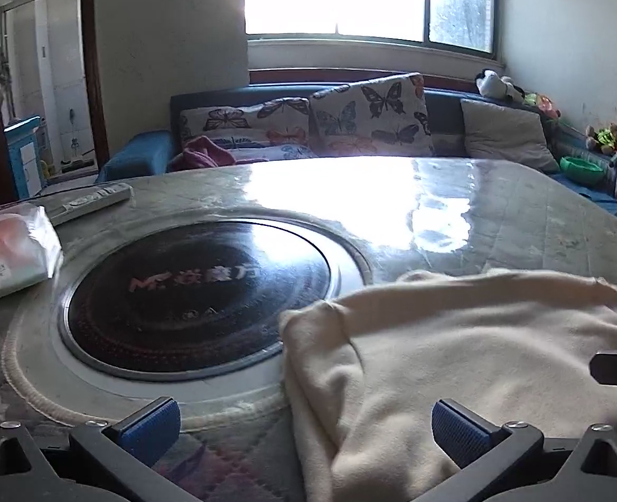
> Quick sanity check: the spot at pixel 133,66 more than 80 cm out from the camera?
Yep.
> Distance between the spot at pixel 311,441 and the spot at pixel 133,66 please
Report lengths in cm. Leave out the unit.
205.1
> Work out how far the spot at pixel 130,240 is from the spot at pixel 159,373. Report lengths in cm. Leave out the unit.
20.9
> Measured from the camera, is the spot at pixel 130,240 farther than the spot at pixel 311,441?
Yep.
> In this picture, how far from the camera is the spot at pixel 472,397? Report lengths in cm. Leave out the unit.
16.7
